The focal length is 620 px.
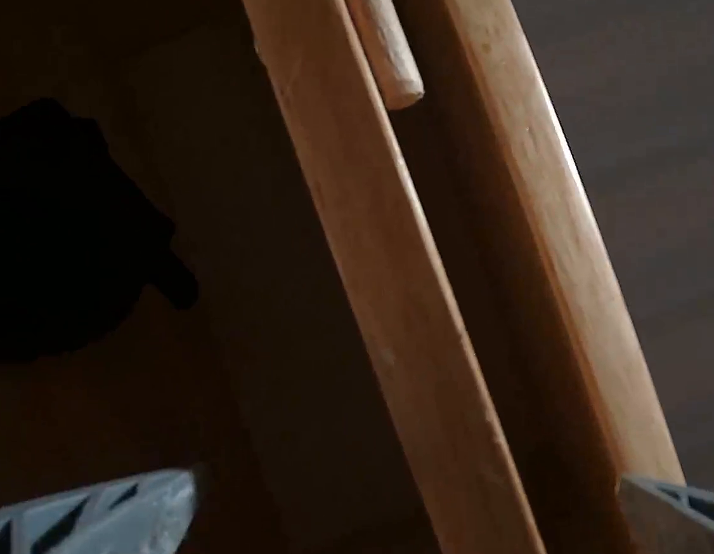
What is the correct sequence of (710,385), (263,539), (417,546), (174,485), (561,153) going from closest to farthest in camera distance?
1. (174,485)
2. (561,153)
3. (417,546)
4. (263,539)
5. (710,385)

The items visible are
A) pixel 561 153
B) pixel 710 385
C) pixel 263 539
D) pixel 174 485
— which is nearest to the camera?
pixel 174 485

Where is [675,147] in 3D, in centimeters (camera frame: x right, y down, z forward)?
(50.0, -20.9, 92.4)

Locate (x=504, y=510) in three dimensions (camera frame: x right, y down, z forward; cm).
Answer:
(2.5, 4.0, 10.2)

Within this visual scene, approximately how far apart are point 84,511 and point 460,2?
119 millimetres

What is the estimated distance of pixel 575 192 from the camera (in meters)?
0.129

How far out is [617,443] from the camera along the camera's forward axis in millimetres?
124

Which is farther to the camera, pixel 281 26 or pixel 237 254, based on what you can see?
pixel 237 254

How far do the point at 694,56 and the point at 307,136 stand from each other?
3.407 ft

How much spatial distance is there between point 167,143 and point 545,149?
1.190 ft

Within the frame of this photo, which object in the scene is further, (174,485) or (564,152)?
(564,152)

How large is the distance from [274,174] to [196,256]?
0.258 ft

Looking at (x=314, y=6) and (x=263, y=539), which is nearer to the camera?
(x=314, y=6)

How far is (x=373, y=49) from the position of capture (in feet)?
0.376

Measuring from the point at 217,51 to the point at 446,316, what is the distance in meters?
0.391

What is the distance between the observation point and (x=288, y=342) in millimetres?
424

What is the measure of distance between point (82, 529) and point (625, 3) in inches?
42.60

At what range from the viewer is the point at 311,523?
41.7 cm

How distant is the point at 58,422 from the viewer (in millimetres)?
250

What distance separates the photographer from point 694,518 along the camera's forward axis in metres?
0.080

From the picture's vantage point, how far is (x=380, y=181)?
0.104m

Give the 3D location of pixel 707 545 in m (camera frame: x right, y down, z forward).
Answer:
(0.048, 0.037, 0.076)

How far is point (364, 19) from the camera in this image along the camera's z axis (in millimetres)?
115
